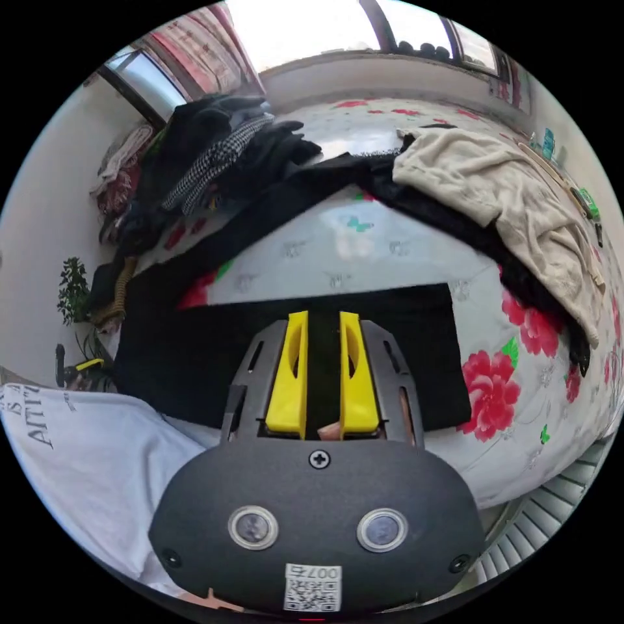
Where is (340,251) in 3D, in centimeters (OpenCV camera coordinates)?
(6.3, -13.5, 36.1)

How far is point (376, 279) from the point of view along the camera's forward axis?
1.051 feet

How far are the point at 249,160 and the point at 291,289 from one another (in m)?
0.386

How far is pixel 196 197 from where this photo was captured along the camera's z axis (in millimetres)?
447

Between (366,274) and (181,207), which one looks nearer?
(366,274)

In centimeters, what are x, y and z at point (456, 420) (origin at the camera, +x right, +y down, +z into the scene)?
(23.5, 16.5, 20.5)

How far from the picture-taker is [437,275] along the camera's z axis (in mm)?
287

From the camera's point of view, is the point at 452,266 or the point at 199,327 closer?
the point at 452,266

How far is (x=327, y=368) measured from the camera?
0.301m

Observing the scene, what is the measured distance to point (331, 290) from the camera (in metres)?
0.339

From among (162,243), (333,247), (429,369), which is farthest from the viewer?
(162,243)

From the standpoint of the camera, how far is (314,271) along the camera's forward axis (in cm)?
36.3

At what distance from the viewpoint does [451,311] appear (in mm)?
262

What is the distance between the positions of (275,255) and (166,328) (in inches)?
14.47

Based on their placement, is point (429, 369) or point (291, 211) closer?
point (429, 369)

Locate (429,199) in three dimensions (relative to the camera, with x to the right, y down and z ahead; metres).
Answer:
(0.283, -0.278, 0.322)

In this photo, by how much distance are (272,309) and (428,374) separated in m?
0.308

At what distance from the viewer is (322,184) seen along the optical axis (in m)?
0.413

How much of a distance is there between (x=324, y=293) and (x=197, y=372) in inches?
13.24

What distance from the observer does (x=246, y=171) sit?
1.235ft

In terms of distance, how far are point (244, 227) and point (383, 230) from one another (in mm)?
346

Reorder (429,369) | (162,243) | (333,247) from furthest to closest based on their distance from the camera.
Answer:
1. (162,243)
2. (333,247)
3. (429,369)

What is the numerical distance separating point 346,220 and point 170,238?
86.4 cm
